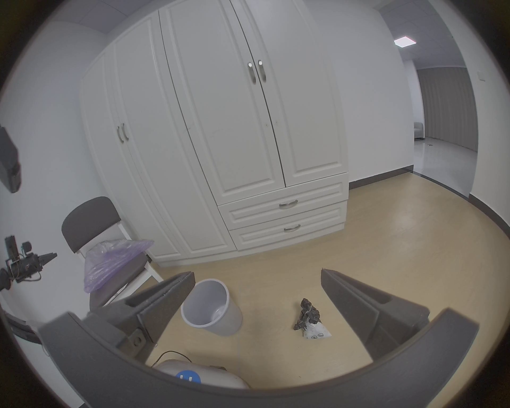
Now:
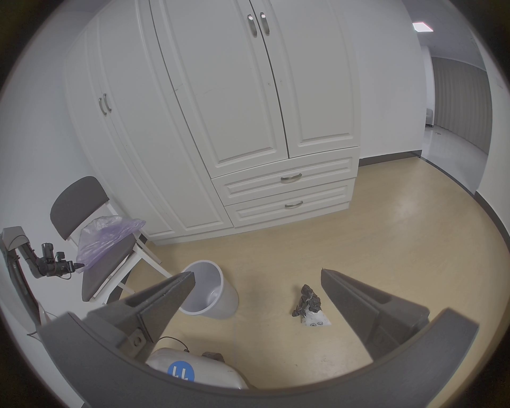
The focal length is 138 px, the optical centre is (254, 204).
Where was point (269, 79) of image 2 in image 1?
[267, 120]
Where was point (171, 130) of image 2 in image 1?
[183, 162]
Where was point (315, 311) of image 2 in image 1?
[315, 322]
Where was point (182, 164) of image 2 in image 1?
[192, 192]
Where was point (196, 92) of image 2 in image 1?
[206, 131]
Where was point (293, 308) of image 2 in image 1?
[294, 322]
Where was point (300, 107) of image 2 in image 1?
[293, 143]
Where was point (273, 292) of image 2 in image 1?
[275, 309]
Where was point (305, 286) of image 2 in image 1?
[304, 300]
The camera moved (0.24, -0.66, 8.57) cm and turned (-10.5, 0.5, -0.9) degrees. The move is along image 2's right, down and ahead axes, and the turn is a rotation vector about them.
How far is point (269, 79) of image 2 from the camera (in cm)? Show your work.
Match in image 1: (267, 120)
Lens distortion: too large to triangulate
Estimated depth ≈ 42.1 cm
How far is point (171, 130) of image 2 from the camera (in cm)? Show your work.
Match in image 1: (183, 162)
Lens distortion: too large to triangulate
Estimated depth ≈ 51.7 cm
